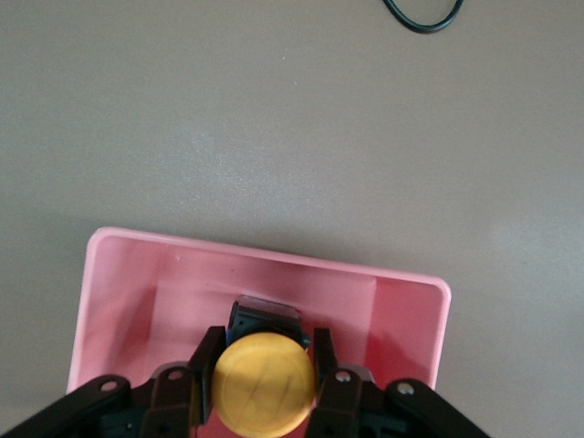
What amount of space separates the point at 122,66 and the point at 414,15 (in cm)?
17.7

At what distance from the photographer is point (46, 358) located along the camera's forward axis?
19.8cm

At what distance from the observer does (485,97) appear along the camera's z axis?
21.9 cm

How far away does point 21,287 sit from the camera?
0.645 feet

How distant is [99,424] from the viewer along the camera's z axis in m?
0.098

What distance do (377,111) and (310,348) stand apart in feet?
0.471

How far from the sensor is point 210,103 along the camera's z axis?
0.205m

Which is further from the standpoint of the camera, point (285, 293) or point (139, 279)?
point (285, 293)

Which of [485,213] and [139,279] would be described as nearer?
[139,279]

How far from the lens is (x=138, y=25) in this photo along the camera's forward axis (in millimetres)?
202

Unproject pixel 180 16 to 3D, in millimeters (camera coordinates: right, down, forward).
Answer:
(-66, -118, 204)

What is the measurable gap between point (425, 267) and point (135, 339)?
0.169 meters

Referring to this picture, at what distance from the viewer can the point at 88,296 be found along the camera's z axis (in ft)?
0.425

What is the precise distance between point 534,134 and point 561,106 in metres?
0.026

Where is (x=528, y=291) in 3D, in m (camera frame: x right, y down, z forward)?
(0.148, 0.045, 0.221)

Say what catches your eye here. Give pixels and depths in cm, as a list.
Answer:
- yellow button [265,381]: 12.6 cm
- pink tray [274,255]: 14.4 cm

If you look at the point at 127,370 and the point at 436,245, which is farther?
the point at 436,245

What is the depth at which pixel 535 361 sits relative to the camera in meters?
0.221
